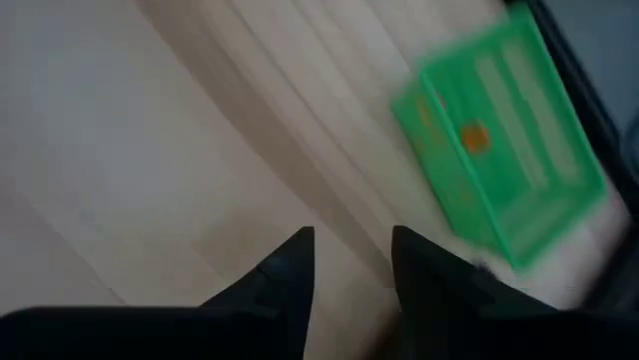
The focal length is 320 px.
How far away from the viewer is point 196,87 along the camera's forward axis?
201 mm

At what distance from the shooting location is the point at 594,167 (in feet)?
0.765

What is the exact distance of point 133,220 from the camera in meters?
0.183

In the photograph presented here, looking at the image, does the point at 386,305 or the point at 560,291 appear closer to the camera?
the point at 386,305

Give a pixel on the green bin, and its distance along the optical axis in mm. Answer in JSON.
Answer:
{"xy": [499, 159], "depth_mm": 274}

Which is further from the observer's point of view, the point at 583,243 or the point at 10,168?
the point at 583,243

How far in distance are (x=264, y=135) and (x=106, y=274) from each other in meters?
0.120

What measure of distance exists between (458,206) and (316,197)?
4.05 inches

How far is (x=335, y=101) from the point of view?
9.15 inches

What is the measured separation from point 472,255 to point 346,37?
0.197m

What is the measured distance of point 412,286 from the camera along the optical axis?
0.087 meters

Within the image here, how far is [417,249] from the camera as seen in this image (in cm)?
8.4

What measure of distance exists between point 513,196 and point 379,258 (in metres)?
0.133

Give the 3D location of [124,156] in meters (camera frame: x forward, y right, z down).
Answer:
(0.184, -0.114, -0.014)

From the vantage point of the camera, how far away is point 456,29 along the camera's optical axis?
278 millimetres

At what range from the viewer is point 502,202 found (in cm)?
27.0

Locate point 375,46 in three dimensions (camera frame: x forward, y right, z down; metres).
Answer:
(0.248, 0.040, -0.103)

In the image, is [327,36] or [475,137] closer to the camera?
[327,36]
